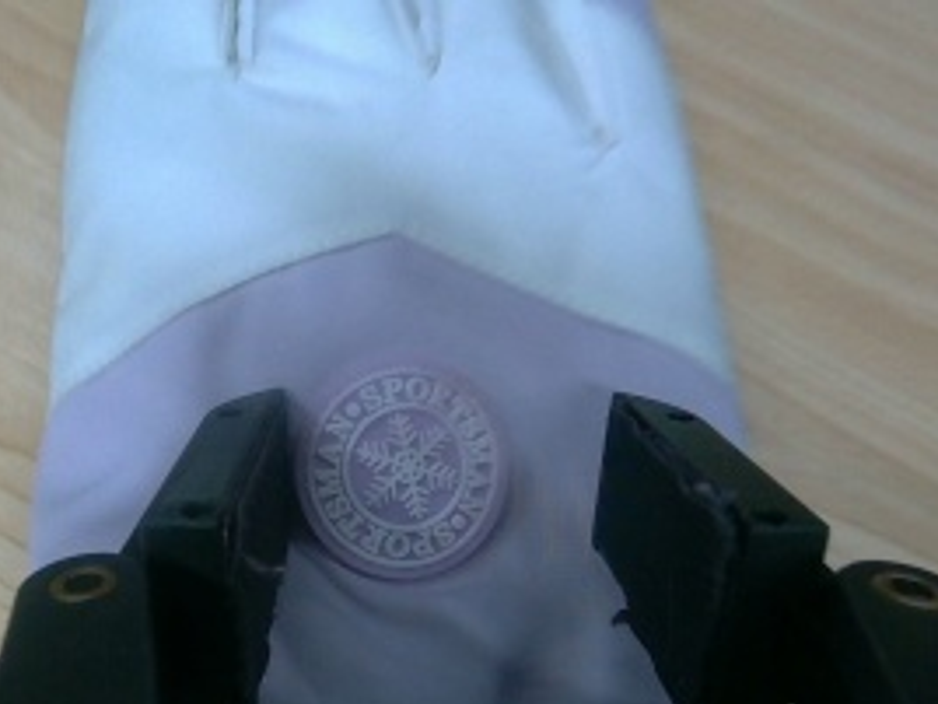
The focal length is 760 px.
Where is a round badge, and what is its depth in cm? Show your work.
Position in the image: (404, 453)
Endpoints: (402, 369), (402, 576)
Apparent span = 576 - 369 = 207 px
Physical span ≈ 2.5 cm
Distance = focal length × physical span / apparent span = 760 × 2.5 / 207 = 9.2 cm
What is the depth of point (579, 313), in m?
0.098
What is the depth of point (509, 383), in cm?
9.6
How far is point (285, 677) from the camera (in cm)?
9.1
